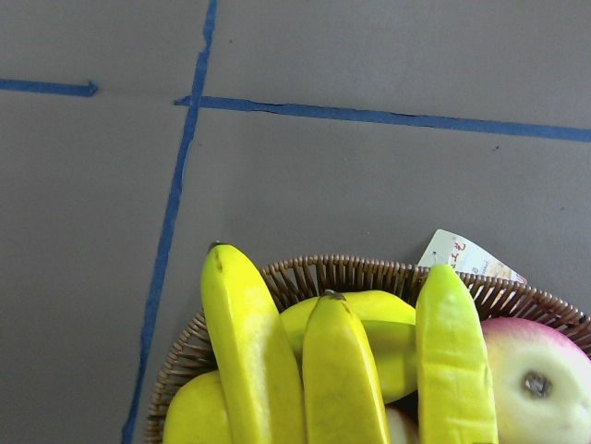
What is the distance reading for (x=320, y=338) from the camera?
21.4cm

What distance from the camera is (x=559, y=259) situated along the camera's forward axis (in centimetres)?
31.0

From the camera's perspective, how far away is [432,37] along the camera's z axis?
13.88 inches

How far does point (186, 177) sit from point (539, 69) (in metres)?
0.295

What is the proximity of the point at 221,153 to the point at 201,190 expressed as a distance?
34mm

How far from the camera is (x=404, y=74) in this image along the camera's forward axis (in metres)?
0.348

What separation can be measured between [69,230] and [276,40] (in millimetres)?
231

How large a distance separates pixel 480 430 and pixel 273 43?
31.4cm

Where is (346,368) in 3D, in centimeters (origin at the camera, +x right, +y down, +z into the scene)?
(2.4, 7.0, 20.3)

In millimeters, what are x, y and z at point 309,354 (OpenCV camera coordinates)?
(7, 67, 214)

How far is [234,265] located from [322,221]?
0.353ft

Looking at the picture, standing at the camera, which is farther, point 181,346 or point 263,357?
point 181,346

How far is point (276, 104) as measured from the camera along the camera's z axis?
0.350m

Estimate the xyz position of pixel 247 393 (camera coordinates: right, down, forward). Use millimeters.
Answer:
(-24, 85, 210)

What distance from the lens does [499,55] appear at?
1.132 ft

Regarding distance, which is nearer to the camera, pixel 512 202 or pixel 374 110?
pixel 512 202

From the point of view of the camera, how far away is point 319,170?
1.103 feet

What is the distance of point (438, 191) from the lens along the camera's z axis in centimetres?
32.6

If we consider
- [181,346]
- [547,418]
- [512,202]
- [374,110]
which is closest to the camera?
[547,418]

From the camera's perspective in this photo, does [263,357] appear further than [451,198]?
No

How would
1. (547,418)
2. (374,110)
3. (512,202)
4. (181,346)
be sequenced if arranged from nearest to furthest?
(547,418), (181,346), (512,202), (374,110)

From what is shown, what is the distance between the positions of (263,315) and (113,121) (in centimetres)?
23.0

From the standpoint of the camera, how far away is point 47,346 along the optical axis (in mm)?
324
